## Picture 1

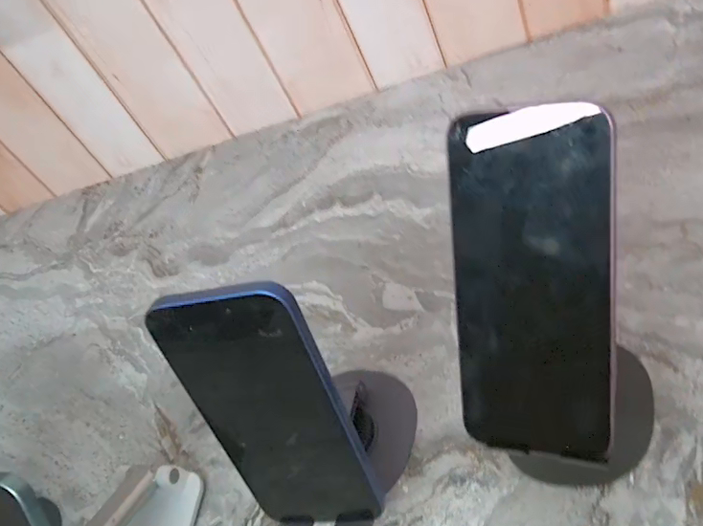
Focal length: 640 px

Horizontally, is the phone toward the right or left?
Right.
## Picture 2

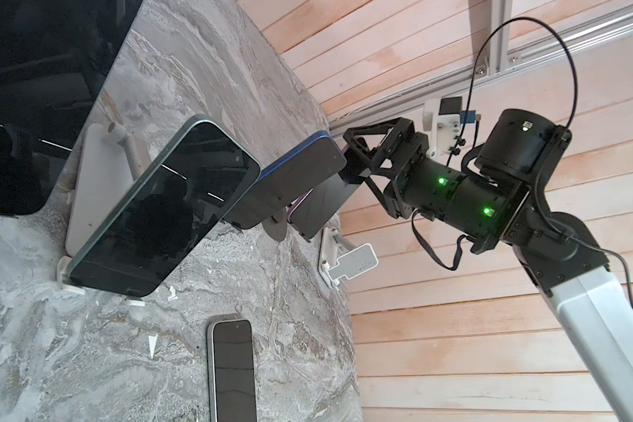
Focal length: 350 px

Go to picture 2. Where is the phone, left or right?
Left.
